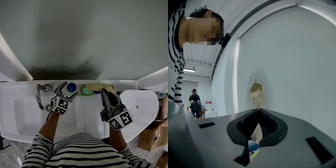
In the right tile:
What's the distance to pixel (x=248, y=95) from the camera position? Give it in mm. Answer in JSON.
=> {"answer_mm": 486}
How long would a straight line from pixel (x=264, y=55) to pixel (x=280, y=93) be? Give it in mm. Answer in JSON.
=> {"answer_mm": 351}
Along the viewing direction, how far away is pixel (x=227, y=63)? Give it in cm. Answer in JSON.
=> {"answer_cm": 67.2}
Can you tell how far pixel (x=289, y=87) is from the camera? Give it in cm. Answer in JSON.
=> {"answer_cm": 24.8}
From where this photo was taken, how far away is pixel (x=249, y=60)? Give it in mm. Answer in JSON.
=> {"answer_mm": 544}
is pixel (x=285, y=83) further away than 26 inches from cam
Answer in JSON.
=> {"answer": false}
